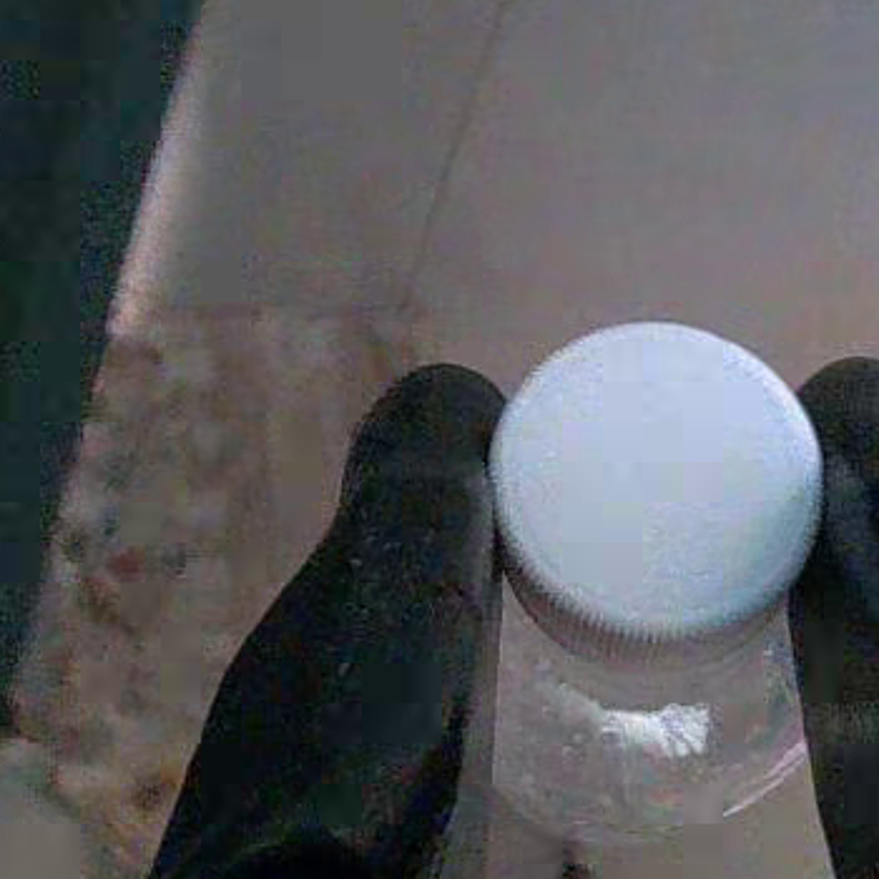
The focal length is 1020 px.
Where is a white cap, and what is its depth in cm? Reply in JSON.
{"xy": [654, 473], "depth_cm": 8.5}
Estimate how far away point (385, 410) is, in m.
0.093
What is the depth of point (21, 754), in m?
0.766
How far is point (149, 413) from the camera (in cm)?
72.9
